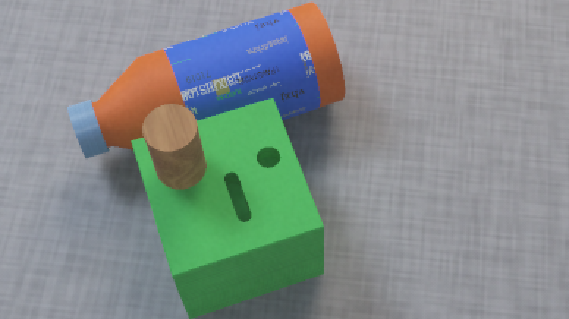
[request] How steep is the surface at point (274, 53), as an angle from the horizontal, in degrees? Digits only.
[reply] 17
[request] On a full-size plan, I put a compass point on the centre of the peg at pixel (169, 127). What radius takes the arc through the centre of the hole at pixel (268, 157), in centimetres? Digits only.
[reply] 4.3
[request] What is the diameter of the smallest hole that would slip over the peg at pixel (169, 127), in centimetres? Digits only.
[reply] 2.5
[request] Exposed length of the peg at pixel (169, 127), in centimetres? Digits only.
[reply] 3.9
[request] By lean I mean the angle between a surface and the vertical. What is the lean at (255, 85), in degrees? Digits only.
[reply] 46
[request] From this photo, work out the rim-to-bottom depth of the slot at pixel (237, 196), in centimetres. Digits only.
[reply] 1.2
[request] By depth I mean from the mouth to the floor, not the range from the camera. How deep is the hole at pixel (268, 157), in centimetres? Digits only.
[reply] 1.1
